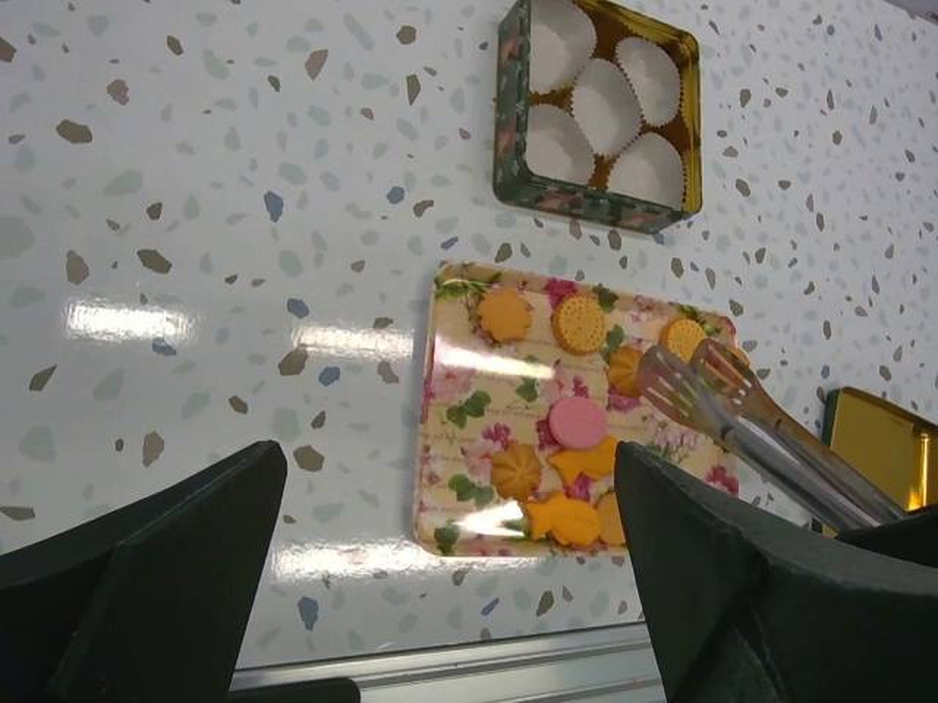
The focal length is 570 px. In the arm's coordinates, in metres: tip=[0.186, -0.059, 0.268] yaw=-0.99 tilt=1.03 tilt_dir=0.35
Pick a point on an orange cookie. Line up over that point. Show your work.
Orange cookie: pixel (578, 315)
Spot straight below the gripper: (322, 443)
Offset right in the image ≈ 0.195 m
Offset up in the image ≈ 0.102 m
Image right, in the arm's axes = (cos(yaw), sin(yaw)) = (cos(-0.99), sin(-0.99)) = (0.549, -0.836)
Image up, in the arm's axes = (-sin(yaw), cos(yaw)) = (0.836, 0.549)
Move = offset right × image right + offset up × image up = 0.195 × (0.549, -0.836) + 0.102 × (0.836, 0.549) = (0.192, -0.107) m
Target = tip + move = (0.186, -0.059) + (0.192, -0.107) = (0.378, -0.166) m
Distance to move = √(0.192² + (-0.107)²) = 0.220 m
Lined up already (within 0.02 m)? 0.220 ≥ 0.02, so no
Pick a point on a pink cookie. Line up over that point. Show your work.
Pink cookie: pixel (578, 421)
Spot straight below the gripper: (322, 443)
Offset right in the image ≈ 0.189 m
Offset up in the image ≈ 0.017 m
Image right, in the arm's axes = (cos(yaw), sin(yaw)) = (cos(-0.99), sin(-0.99)) = (0.549, -0.836)
Image up, in the arm's axes = (-sin(yaw), cos(yaw)) = (0.836, 0.549)
Move = offset right × image right + offset up × image up = 0.189 × (0.549, -0.836) + 0.017 × (0.836, 0.549) = (0.118, -0.149) m
Target = tip + move = (0.186, -0.059) + (0.118, -0.149) = (0.304, -0.208) m
Distance to move = √(0.118² + (-0.149)²) = 0.190 m
Lined up already (within 0.02 m)? 0.190 ≥ 0.02, so no
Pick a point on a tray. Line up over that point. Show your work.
Tray: pixel (490, 394)
Spot straight below the gripper: (322, 443)
Offset right in the image ≈ 0.122 m
Offset up in the image ≈ 0.037 m
Image right, in the arm's axes = (cos(yaw), sin(yaw)) = (cos(-0.99), sin(-0.99)) = (0.549, -0.836)
Image up, in the arm's axes = (-sin(yaw), cos(yaw)) = (0.836, 0.549)
Move = offset right × image right + offset up × image up = 0.122 × (0.549, -0.836) + 0.037 × (0.836, 0.549) = (0.098, -0.082) m
Target = tip + move = (0.186, -0.059) + (0.098, -0.082) = (0.284, -0.141) m
Distance to move = √(0.098² + (-0.082)²) = 0.128 m
Lined up already (within 0.02 m)? 0.128 ≥ 0.02, so no
